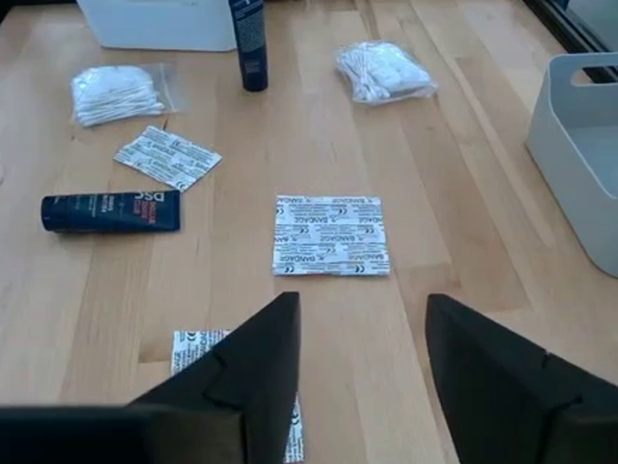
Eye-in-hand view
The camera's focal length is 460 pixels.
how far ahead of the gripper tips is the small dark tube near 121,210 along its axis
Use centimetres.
about 25.8cm

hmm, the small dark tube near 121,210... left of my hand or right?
left

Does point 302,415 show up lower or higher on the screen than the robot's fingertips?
lower

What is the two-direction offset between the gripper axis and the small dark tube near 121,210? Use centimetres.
left by 17.4cm / down by 5.4cm

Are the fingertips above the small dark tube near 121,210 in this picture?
no

